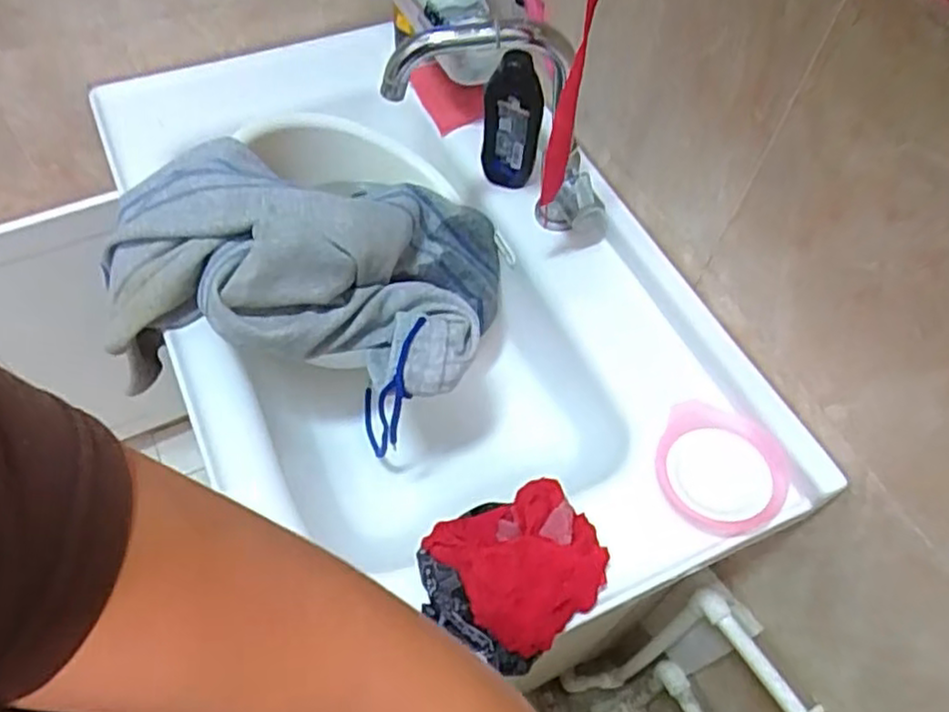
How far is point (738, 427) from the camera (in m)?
0.62
